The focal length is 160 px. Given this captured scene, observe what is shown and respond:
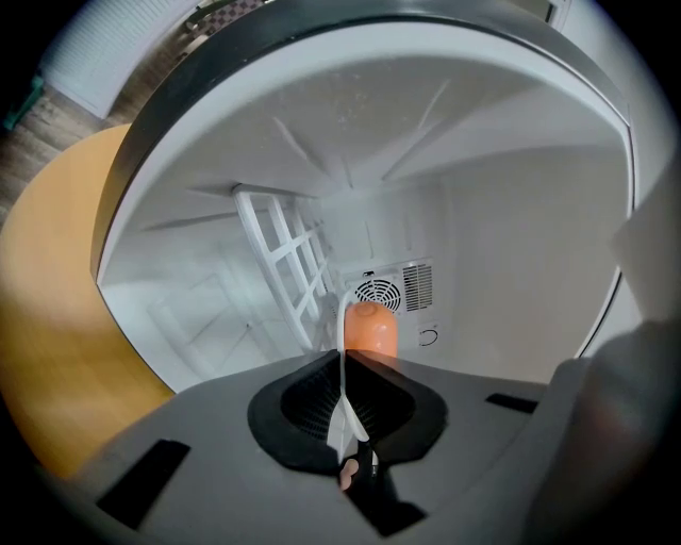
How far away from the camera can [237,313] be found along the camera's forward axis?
267mm

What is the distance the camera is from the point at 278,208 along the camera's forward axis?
0.087 meters

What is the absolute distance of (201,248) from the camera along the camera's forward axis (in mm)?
202

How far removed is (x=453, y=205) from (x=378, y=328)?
0.209 metres

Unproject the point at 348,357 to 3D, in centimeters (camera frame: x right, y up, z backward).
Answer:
(0.4, -5.7, -9.8)

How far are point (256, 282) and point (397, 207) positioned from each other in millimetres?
266

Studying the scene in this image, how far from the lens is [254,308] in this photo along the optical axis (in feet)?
0.961

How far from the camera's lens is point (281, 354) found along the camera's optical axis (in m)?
0.344

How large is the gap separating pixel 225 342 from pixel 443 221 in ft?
1.298

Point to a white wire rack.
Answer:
(282, 254)

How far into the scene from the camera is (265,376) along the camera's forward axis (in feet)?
0.224

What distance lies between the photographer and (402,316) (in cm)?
27.8

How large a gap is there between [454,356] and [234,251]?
1.499 ft

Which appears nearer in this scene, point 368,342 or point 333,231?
point 368,342

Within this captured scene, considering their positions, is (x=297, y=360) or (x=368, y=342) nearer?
(x=297, y=360)

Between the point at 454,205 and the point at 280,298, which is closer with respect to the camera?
the point at 280,298

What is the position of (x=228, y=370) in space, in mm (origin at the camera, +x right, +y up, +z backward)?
(-187, -165, -207)

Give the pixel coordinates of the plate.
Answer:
[343,397]

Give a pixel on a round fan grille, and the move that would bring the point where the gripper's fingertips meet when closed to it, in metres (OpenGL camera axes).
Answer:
(380, 291), offset (0.054, 0.021, -0.145)

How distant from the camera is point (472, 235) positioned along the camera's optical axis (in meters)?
0.206
